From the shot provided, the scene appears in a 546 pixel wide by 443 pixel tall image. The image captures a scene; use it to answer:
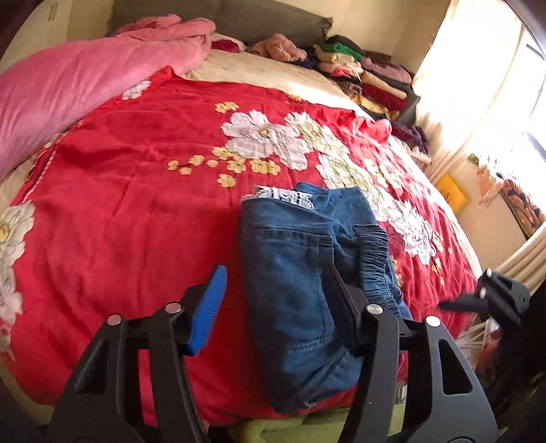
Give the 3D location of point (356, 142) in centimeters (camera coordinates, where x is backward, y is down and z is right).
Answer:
(-49.6, -19.5, 22.1)

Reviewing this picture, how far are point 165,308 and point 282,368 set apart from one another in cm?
9.9

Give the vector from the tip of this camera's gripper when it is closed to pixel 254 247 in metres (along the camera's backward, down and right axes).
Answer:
(-0.040, -0.010, -0.015)

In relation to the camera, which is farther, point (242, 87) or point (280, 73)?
point (280, 73)

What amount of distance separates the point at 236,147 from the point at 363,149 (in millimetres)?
349

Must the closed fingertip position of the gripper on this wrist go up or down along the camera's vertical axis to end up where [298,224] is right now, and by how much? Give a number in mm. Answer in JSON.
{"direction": "up", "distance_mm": 29}

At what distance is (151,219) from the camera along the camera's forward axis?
0.627 feet

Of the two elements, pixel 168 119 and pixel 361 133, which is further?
pixel 361 133

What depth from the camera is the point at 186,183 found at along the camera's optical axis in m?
0.238

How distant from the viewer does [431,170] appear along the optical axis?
137.2 centimetres

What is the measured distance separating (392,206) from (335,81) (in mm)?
1549

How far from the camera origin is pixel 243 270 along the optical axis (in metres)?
0.171

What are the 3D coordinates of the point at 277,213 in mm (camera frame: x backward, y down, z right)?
(-189, -4, 4)

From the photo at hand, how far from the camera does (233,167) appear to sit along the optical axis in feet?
0.899

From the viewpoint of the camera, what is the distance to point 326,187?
0.312m

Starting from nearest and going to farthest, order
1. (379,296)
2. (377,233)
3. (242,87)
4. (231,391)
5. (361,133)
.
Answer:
(231,391) < (379,296) < (377,233) < (242,87) < (361,133)

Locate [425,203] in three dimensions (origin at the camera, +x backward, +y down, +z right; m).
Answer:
(-0.393, -0.032, 0.355)

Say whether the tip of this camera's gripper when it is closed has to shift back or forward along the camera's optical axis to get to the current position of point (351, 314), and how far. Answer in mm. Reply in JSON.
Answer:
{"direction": "back", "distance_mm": 59}

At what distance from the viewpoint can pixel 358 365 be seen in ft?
0.431

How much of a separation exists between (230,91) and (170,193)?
0.359 meters

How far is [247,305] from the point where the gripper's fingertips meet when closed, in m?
0.050

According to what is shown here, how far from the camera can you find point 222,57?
3.134 feet

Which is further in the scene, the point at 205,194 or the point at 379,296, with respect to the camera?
the point at 205,194

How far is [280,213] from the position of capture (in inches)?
7.47

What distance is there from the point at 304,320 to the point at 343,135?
1.591ft

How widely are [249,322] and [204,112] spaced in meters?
0.324

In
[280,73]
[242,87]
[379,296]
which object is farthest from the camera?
[280,73]
